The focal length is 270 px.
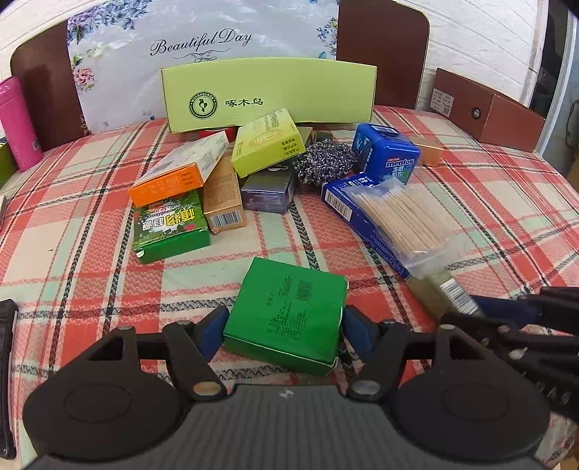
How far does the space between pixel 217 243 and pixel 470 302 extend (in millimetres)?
193

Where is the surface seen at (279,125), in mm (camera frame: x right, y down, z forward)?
(-7, -121, 255)

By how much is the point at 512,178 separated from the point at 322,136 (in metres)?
0.359

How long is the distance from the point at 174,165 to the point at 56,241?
15.5 centimetres

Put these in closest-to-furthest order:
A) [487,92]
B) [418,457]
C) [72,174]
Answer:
[418,457]
[72,174]
[487,92]

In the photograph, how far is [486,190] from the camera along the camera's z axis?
0.299m

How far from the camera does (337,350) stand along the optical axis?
125mm

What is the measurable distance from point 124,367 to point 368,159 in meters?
0.263

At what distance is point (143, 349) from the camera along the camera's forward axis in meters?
0.086

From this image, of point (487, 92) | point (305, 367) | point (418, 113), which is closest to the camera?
point (305, 367)

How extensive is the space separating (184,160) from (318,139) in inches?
6.01

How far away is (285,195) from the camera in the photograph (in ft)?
0.720

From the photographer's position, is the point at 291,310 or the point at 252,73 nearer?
the point at 291,310

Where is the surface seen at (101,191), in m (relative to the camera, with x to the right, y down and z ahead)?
(-0.211, -0.061, 0.251)

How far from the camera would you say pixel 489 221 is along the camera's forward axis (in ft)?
0.825

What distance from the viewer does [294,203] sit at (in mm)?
243

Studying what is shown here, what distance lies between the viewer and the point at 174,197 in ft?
0.713

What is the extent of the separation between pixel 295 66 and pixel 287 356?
1.016ft

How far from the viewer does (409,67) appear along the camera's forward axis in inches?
16.92

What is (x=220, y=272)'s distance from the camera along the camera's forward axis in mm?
189

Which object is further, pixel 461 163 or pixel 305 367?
pixel 461 163

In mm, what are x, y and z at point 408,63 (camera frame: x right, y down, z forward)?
(254, -376, 421)

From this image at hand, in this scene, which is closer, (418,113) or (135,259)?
(135,259)
